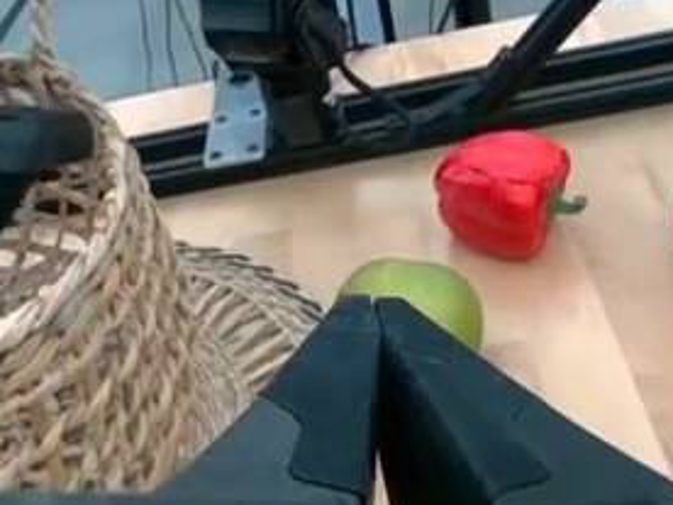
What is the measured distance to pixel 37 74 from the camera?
1.314ft

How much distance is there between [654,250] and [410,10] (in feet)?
6.516

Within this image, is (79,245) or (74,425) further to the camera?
(79,245)

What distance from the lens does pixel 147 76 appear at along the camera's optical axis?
2530 millimetres

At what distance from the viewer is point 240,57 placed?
57.0 centimetres

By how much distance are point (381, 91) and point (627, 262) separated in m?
0.252

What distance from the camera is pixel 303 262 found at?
54.7 cm

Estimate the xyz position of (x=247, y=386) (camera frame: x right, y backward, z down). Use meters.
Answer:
(-0.053, -0.469, 0.078)

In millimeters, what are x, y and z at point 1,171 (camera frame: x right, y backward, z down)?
(-131, -300, -31)

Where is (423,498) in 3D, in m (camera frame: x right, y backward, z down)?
(0.009, -0.082, 0.025)

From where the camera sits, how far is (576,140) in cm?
58.5

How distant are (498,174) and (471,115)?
12.8cm

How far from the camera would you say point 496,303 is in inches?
19.18

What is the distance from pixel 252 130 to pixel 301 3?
4.99 inches

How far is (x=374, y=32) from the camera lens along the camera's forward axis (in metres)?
1.805

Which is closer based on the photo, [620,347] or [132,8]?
[620,347]

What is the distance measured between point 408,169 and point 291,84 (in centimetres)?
11.0

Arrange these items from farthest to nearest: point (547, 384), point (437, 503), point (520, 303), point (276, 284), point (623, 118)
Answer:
point (623, 118) → point (276, 284) → point (520, 303) → point (547, 384) → point (437, 503)

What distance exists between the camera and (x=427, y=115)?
0.606 metres

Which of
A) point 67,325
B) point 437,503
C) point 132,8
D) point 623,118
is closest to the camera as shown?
point 437,503

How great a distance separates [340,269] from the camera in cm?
53.6

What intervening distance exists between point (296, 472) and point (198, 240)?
1.758ft

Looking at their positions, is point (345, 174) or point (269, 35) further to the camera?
point (345, 174)
